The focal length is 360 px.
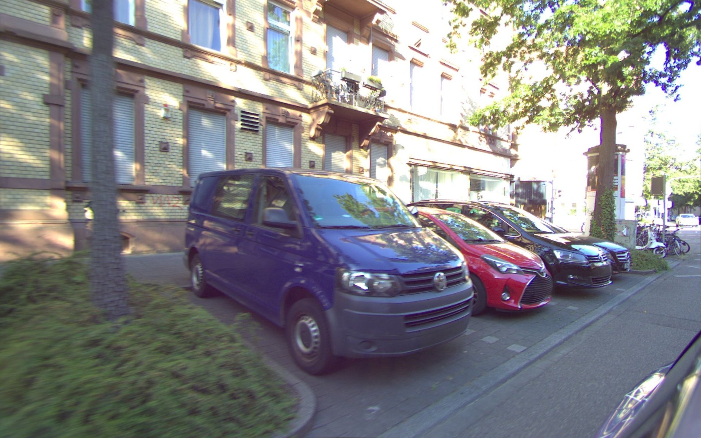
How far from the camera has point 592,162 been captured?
15333 millimetres

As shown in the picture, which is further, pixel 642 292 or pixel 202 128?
pixel 202 128

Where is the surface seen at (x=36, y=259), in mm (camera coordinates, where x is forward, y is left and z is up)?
(7332, 6256, -869)

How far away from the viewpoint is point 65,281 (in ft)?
13.2

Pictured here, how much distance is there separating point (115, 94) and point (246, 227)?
6.40 ft

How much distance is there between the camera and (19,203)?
731cm

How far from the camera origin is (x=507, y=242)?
576cm

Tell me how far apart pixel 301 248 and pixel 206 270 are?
2490 mm

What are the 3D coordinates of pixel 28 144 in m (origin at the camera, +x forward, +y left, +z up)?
(7.38, 6.47, 1.38)

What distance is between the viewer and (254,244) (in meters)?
4.09

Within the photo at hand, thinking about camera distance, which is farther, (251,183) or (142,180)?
(142,180)

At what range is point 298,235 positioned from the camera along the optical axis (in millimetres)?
3456

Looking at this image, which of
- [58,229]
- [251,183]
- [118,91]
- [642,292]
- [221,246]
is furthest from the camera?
[58,229]

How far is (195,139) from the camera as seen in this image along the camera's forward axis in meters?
9.90

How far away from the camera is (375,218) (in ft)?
12.6

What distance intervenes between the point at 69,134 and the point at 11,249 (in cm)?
254

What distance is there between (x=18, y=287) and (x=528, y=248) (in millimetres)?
6493

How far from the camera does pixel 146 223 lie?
29.2ft

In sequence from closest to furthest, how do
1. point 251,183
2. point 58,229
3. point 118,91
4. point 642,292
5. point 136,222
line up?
point 118,91 → point 251,183 → point 642,292 → point 58,229 → point 136,222

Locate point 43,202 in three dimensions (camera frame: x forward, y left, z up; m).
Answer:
(7.56, 6.31, 0.24)

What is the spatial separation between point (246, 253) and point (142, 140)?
253 inches

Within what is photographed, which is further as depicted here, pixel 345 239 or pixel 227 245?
pixel 227 245

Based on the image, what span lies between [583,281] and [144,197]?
955 cm
